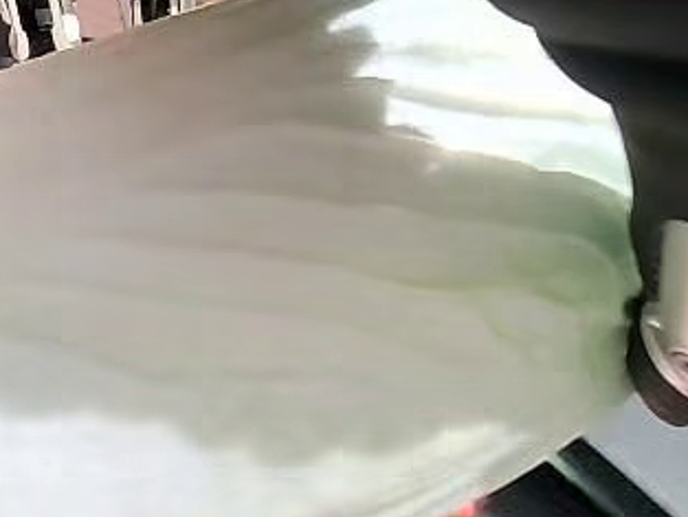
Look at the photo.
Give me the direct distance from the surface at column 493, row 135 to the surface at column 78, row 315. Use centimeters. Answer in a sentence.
The distance separating the surface at column 493, row 135 and the surface at column 78, row 315 is roughly 7.2 centimeters.
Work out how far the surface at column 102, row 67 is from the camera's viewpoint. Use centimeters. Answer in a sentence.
In camera coordinates, the surface at column 102, row 67 has a depth of 10.0 centimeters.
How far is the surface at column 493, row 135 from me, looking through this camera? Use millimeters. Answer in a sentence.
Seen from the camera, the surface at column 493, row 135 lies at a depth of 117 millimeters.
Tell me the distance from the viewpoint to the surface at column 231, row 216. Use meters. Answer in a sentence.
The estimated depth of the surface at column 231, row 216 from the camera is 0.102 meters.
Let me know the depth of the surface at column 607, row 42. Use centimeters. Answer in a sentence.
The surface at column 607, row 42 is at a depth of 6.9 centimeters.
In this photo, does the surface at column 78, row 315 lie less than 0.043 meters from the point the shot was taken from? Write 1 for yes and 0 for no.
0
